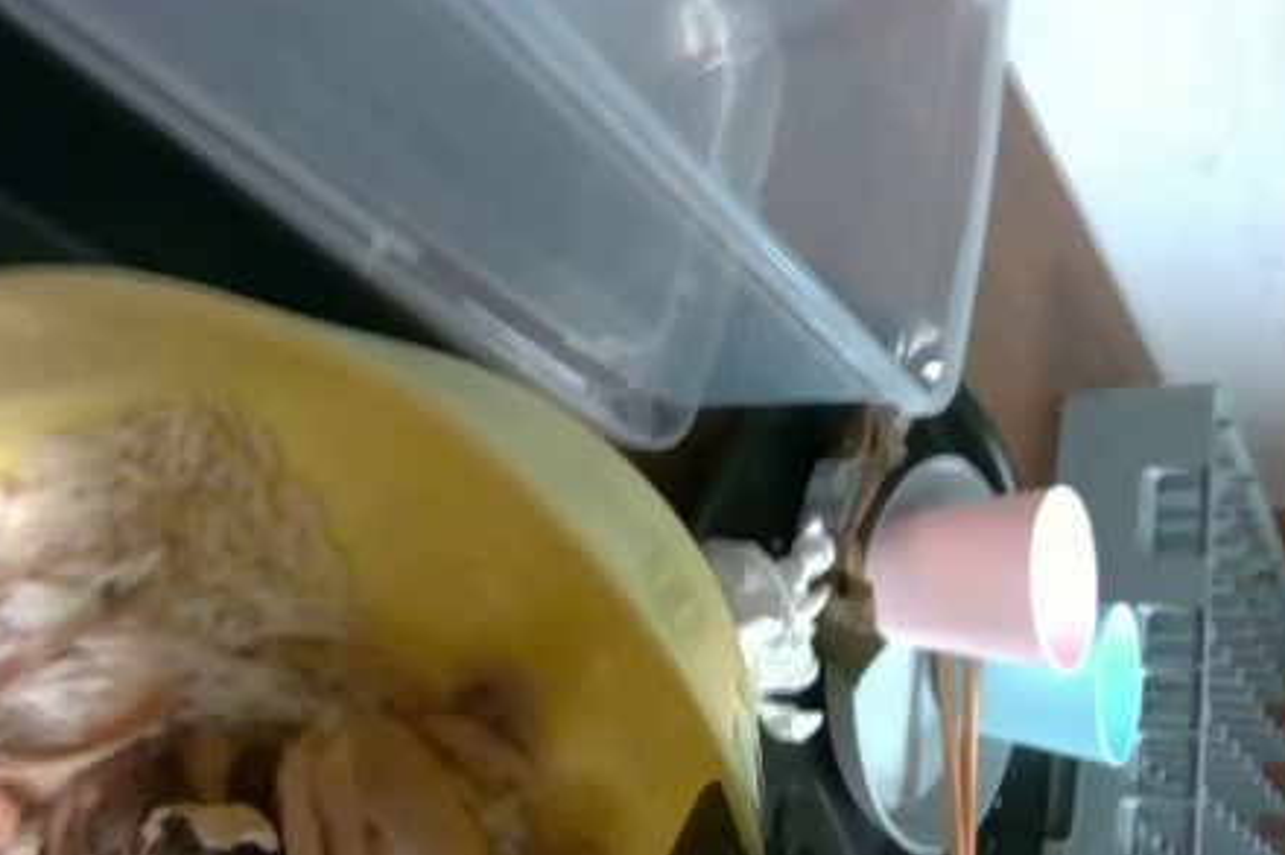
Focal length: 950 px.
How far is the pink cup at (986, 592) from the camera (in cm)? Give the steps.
Actual span ≈ 6.2 cm
Edge pixels: (970, 505), (999, 657)
Apparent span = √((999 − 970)² + (657 − 505)²) = 155 px
Depth = focal length × actual span ÷ apparent span = 950 × 6.2 ÷ 155 = 38.0 cm
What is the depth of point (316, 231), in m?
0.225
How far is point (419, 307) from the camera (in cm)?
24.7
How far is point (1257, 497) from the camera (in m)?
0.775
